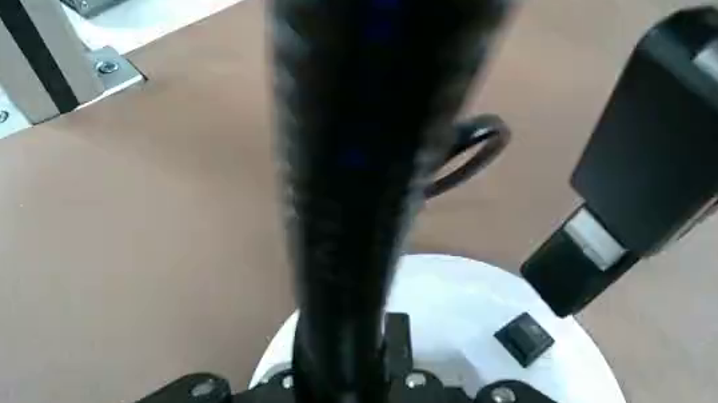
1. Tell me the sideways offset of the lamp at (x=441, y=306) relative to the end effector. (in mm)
22 millimetres to the right
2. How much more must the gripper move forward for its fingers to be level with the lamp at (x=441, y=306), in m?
0.052 metres
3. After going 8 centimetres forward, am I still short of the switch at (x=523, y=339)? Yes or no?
No
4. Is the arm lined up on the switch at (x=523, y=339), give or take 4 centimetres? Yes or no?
No
